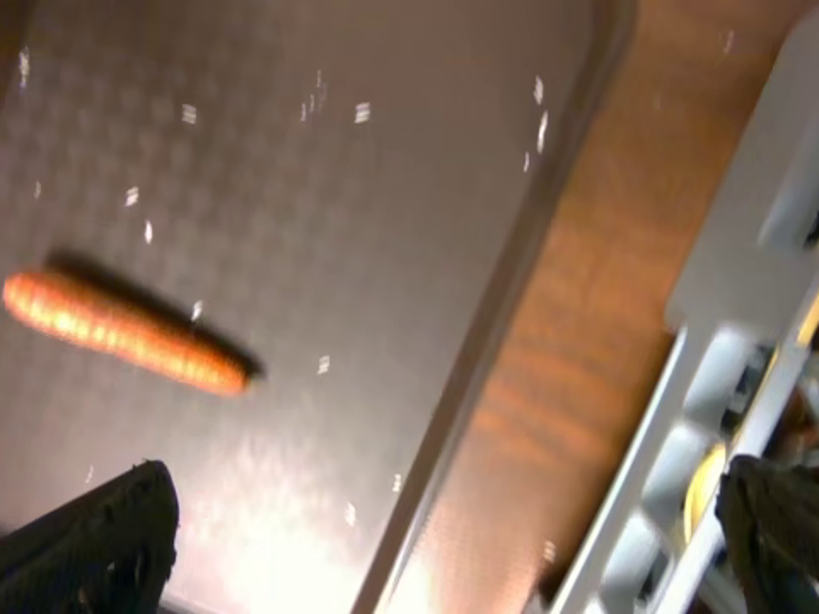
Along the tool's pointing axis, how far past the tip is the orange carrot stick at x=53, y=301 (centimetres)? 17.5 centimetres
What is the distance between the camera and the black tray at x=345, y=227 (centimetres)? 27.9 centimetres
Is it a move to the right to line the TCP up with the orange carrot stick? no
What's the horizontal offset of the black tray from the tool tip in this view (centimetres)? left: 4.7 centimetres
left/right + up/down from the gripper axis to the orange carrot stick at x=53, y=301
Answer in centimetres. left: 19.1 centimetres and down: 4.0 centimetres
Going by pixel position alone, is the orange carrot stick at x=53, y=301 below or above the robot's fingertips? above
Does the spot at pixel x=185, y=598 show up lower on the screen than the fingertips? yes
